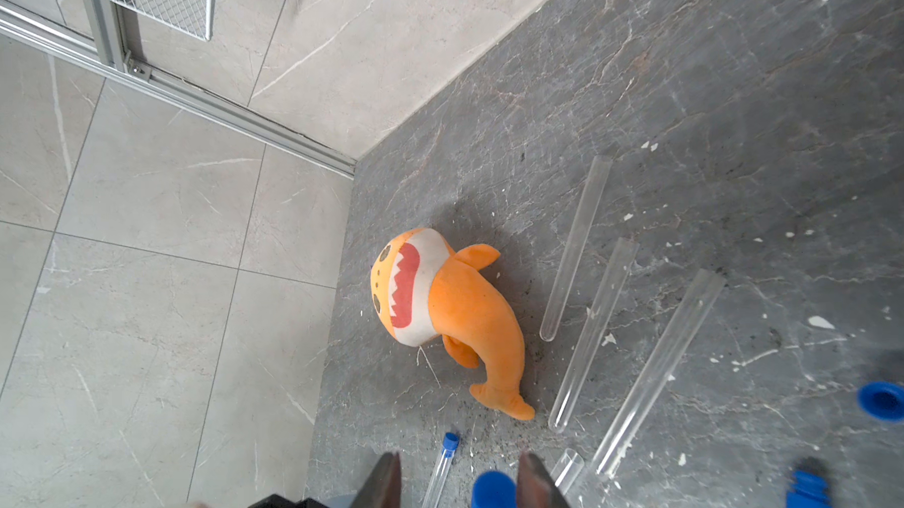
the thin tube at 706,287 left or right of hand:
Right
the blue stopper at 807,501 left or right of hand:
Right
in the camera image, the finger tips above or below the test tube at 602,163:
Below
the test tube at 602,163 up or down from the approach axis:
Up
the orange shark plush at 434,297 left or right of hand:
Left
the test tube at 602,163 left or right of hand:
Right
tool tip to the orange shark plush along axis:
0.212 m
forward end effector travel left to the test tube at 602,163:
0.231 m
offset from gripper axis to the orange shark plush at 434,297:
Left by 0.028 m, down by 0.072 m
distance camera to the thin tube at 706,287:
0.207 m
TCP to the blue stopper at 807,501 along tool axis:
0.037 m
